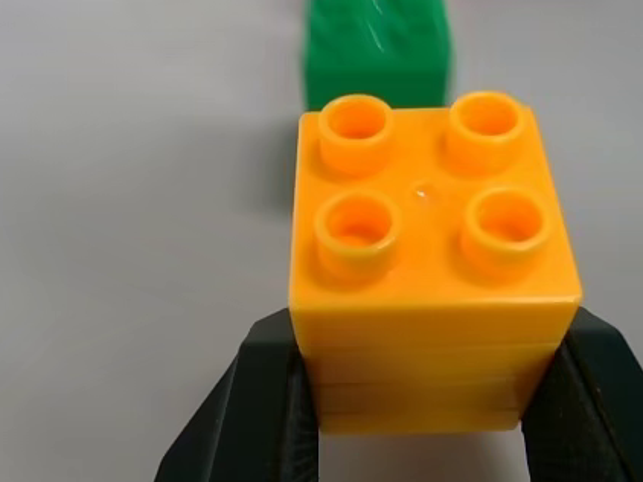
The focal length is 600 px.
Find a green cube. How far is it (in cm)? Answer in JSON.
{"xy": [378, 40], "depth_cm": 12.6}
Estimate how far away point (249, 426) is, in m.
0.066
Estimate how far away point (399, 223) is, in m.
0.071
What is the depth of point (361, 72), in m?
0.123
